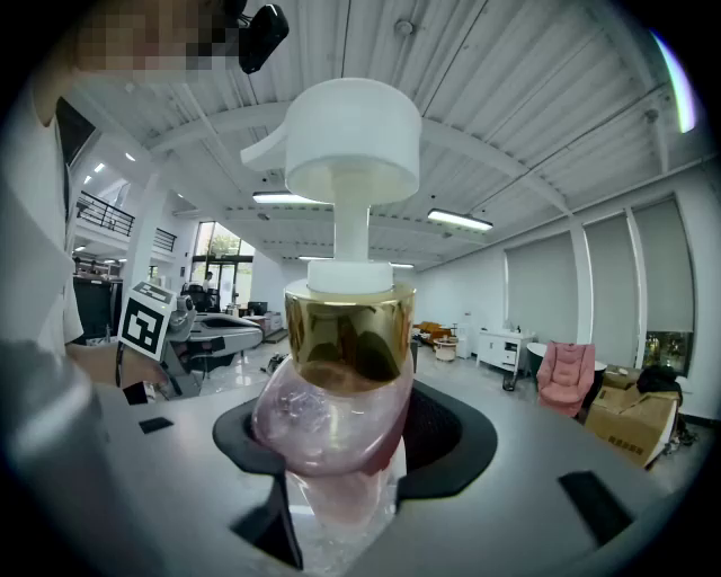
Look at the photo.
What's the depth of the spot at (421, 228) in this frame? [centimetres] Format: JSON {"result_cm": 303}
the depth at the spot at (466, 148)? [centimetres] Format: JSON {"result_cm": 113}
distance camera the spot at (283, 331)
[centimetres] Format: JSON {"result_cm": 535}
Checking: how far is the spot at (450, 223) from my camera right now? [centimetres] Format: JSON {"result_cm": 301}
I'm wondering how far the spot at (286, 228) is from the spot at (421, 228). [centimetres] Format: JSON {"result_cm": 288}
